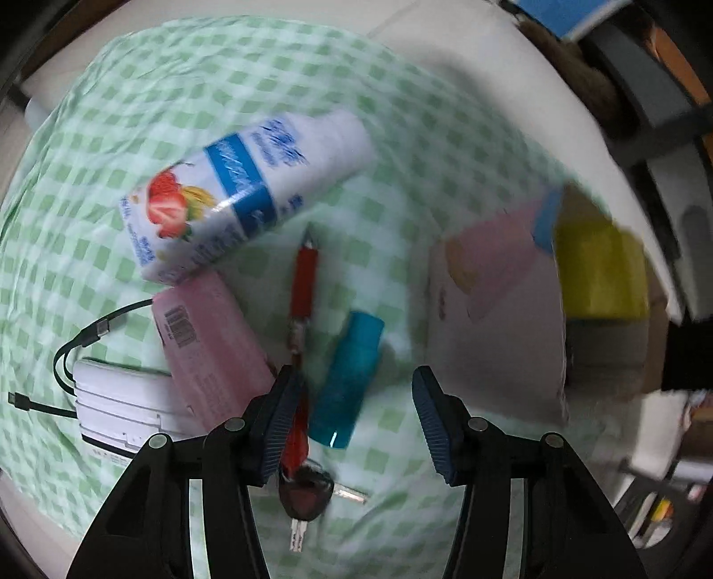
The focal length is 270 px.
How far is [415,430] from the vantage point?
0.17 m

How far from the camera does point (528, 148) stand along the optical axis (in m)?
0.25

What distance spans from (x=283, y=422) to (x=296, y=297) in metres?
0.07

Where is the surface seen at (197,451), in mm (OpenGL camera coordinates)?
(-48, -46, -65)

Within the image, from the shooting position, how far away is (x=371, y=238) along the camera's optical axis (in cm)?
16.8

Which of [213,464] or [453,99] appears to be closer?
[213,464]

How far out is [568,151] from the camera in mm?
260

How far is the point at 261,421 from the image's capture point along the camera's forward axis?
0.08 m

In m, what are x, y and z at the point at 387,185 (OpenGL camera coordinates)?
(0.021, 0.076, -0.175)

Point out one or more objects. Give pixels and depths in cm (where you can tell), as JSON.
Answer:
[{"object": "drink bottle", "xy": [245, 195]}, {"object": "red pen", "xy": [303, 276], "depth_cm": 14.7}]

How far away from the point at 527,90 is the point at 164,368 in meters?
0.50

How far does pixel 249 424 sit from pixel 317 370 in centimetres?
7.7

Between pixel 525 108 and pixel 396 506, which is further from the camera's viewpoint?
pixel 525 108

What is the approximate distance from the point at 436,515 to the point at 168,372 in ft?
0.72

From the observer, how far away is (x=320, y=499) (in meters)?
0.13

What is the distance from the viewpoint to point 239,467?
61 mm

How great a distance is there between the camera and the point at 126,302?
129 mm

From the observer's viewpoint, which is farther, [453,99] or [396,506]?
[453,99]
